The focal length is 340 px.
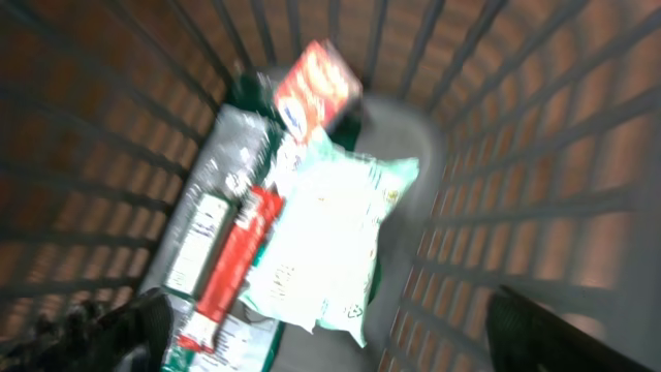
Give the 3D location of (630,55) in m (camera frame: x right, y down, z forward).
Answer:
(0.115, -0.051, 0.128)

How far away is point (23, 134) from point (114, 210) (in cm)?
8.7

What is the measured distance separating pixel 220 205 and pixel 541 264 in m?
0.232

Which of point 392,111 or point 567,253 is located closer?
point 567,253

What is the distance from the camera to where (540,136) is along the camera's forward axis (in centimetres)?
17.1

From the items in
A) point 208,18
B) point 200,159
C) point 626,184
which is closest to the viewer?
point 626,184

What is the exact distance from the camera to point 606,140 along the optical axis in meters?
0.127

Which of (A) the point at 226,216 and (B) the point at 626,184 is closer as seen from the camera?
(B) the point at 626,184

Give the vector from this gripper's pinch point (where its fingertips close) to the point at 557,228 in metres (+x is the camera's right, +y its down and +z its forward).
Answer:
(0.094, -0.016, 0.042)

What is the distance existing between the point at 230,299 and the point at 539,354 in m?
0.264

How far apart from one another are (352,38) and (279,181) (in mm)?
136

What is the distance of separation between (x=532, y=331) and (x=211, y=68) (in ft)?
0.997

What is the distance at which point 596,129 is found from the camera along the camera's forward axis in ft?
0.441

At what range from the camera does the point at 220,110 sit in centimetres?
32.5

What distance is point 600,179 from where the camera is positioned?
0.124 m

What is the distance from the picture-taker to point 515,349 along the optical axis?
7.3cm

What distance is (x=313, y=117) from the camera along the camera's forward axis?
0.296 m

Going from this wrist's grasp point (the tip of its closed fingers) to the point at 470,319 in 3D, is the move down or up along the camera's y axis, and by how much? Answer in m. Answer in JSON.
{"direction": "down", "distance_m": 0.036}

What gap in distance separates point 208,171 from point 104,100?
11.2 centimetres

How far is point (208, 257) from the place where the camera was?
278 mm

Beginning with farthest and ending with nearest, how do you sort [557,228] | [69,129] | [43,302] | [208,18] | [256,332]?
[256,332], [208,18], [43,302], [69,129], [557,228]

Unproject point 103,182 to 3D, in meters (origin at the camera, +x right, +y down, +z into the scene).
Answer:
(-0.160, -0.003, 0.234)

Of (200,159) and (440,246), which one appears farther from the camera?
(200,159)

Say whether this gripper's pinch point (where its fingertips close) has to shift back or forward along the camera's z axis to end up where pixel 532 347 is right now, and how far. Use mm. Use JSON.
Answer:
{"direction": "back", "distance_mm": 28}

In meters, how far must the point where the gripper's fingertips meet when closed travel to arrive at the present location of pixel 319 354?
0.228

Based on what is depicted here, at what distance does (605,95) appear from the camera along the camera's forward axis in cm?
13.5

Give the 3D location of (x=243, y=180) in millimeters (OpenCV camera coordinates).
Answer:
(-81, -6, 309)
